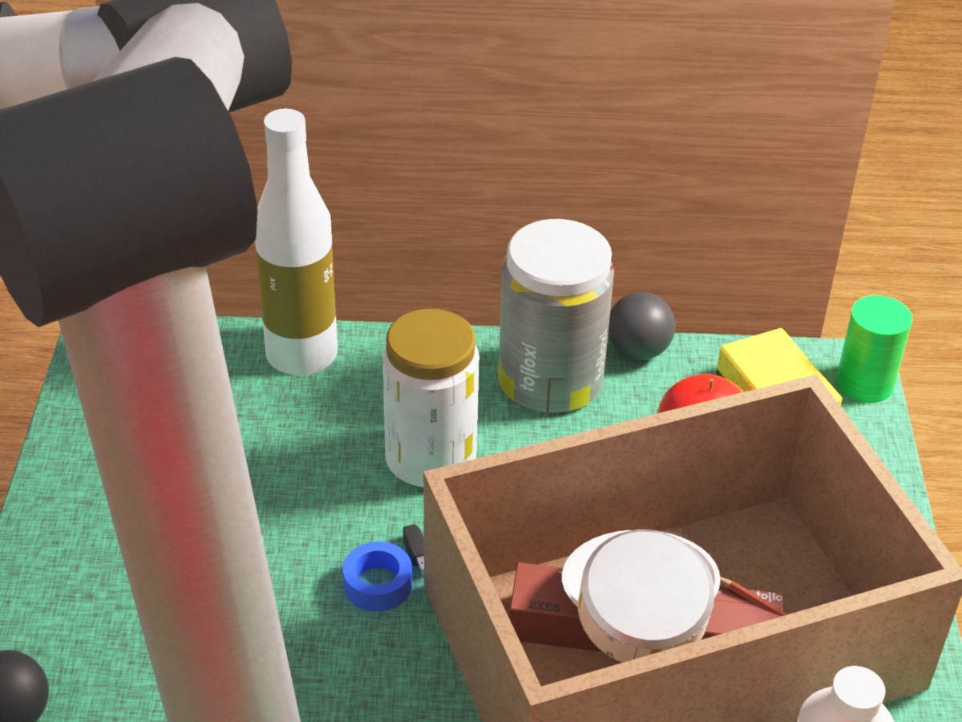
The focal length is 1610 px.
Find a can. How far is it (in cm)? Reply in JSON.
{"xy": [644, 594], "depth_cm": 101.8}
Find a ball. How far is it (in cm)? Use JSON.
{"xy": [641, 326], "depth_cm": 131.3}
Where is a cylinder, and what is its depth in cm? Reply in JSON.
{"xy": [873, 348], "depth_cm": 128.1}
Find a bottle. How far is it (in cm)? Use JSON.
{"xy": [294, 255], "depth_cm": 124.5}
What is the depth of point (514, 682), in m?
0.98
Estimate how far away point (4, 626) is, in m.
1.14
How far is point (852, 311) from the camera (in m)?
1.29
